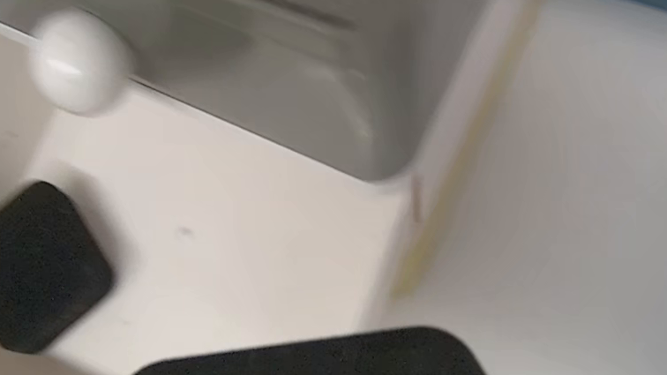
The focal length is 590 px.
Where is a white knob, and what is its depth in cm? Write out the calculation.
Location: (78, 55)
Endpoints: (44, 94), (110, 28)
Size in the image = sqrt((110 - 44)^2 + (94 - 28)^2) = 93 px
Real size: about 2.7 cm
Distance = focal length * real size / size in the image = 590 * 2.7 / 93 = 17.1 cm
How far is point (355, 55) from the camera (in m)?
0.125
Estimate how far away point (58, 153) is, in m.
0.284
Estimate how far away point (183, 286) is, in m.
0.261
